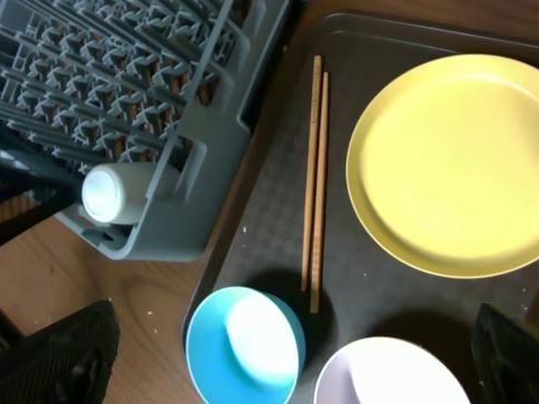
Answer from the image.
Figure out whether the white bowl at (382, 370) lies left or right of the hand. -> Right
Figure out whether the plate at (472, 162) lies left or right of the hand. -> Right
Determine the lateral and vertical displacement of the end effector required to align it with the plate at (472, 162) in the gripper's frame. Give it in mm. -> Right 153 mm and down 28 mm
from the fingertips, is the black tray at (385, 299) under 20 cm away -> No
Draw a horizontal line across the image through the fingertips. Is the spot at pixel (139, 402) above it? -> No
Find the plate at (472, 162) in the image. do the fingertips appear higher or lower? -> Lower
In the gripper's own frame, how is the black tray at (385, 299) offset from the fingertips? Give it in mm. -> Right 84 mm, down 146 mm and forward 190 mm
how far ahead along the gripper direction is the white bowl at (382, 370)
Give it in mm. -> 149 mm
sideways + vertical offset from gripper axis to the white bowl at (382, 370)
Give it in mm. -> Right 77 mm and down 189 mm
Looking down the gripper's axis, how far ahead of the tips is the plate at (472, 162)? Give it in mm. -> 224 mm
